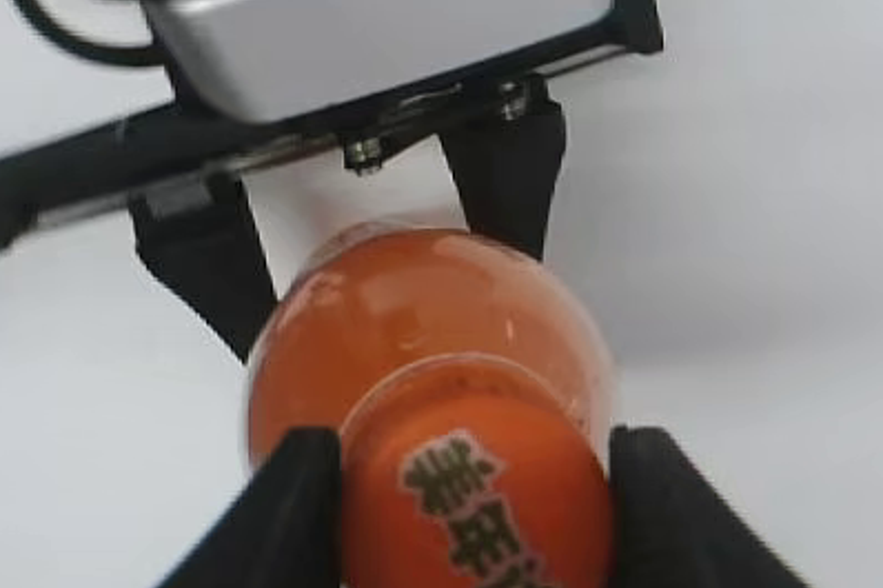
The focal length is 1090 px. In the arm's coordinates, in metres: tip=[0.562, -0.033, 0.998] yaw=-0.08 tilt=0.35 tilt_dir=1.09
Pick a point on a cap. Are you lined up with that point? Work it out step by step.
Cap: at (478, 549)
Spot straight below the gripper: (478, 515)
Gap right in the image ~ -0.002 m
Gap up in the image ~ 0.001 m
Image right, in the arm's axes = (cos(yaw), sin(yaw)) = (cos(-0.08), sin(-0.08)) = (0.997, -0.080)
Image up, in the arm's axes = (-sin(yaw), cos(yaw)) = (0.080, 0.997)
Move = gap right * image right + gap up * image up = -0.002 * (0.997, -0.080) + 0.001 * (0.080, 0.997) = (-0.002, 0.001) m
New position = tip + move = (0.562, -0.033) + (-0.002, 0.001) = (0.560, -0.032) m
Distance to move = sqrt((-0.002)**2 + 0.001**2) = 0.002 m
Lined up (within 0.02 m)? 0.002 < 0.02, so yes
